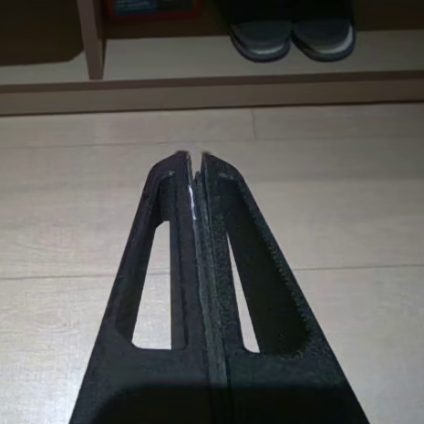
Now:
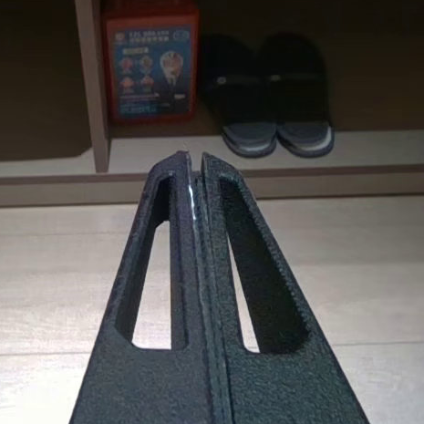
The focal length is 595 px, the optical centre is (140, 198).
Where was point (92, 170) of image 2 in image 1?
[85, 76]
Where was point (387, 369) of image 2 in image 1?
[399, 293]
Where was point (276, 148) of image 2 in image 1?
[291, 50]
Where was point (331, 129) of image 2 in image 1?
[353, 29]
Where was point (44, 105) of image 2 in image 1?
out of view
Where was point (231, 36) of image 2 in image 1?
out of view
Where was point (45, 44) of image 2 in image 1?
out of view
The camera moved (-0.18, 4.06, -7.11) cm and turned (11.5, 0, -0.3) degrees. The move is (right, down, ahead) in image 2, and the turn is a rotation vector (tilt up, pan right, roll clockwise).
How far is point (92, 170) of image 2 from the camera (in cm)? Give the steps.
Same point in image 1: (85, 76)
Lens distortion: small
Corrected for the turn = (85, 76) rotated by (-11.5, 0, 0.3) degrees = (86, 197)
Disparity in y = 197 - 170 = 27 px
Pixels from centre = 197 - 198 = -1 px
Depth = (focal length × move down - pixels from centre × move ahead) / disparity = (595 × 4.06 - (-1) × (-7.11)) / 27 = (2415.7 - 7.11) / 27 = 2408.59 / 27 = 89.2 cm
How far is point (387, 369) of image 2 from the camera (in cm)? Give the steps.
Same point in image 1: (399, 293)
Lens distortion: small
Corrected for the turn = (399, 293) rotated by (-11.5, 0, 0.3) degrees = (412, 423)
Disparity in y = 423 - 369 = 54 px
Pixels from centre = 423 - 198 = 225 px
Depth = (focal length × move down - pixels from centre × move ahead) / disparity = (595 × 4.06 - 225 × (-7.11)) / 54 = (2415.7 - (-1599.75)) / 54 = 4015.45 / 54 = 74.4 cm
